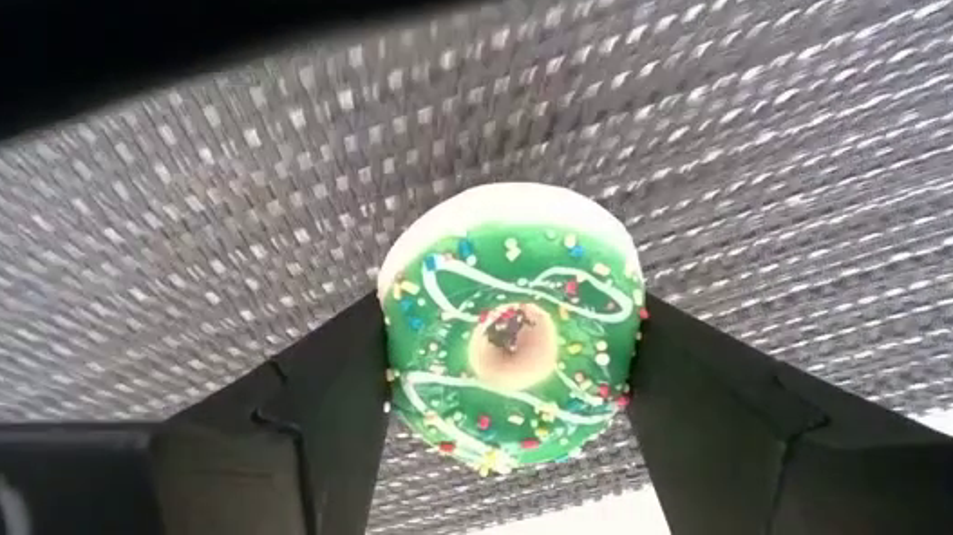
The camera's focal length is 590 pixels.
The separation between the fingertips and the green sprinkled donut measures 2 centimetres.
